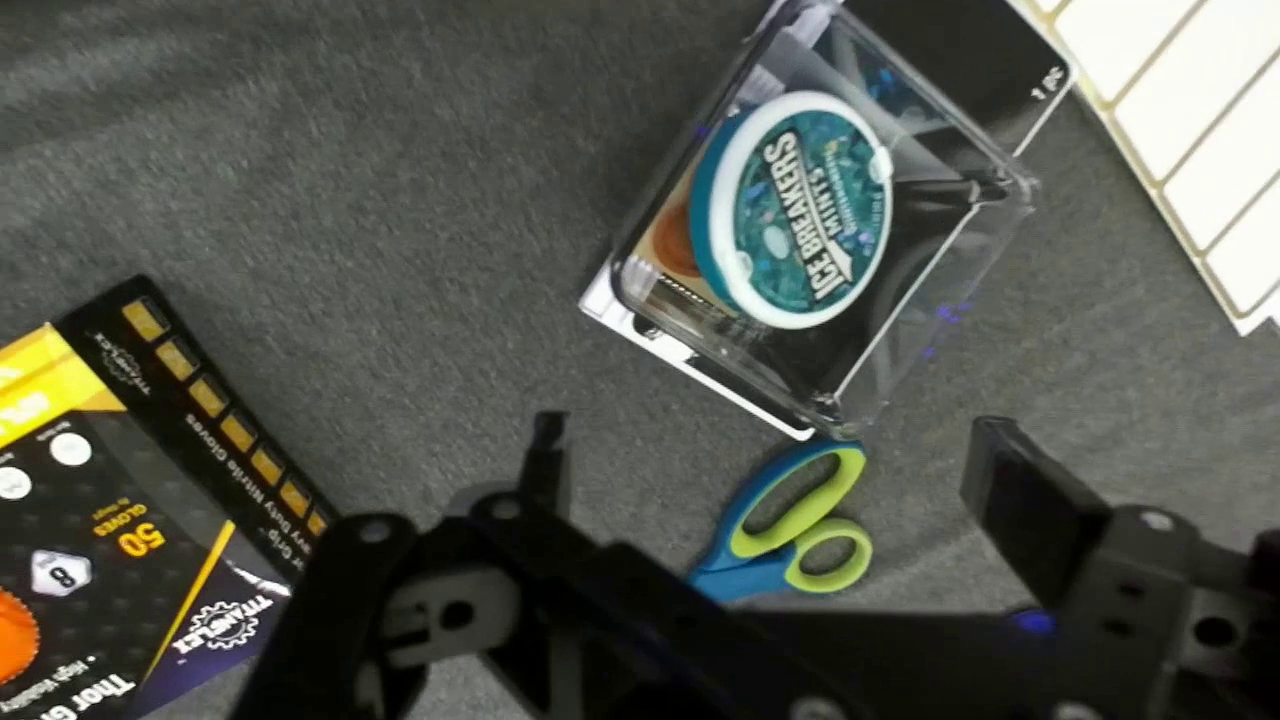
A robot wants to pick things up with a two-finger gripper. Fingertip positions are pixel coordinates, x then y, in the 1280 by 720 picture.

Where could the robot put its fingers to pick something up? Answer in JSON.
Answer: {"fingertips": [[739, 330], [836, 82]]}

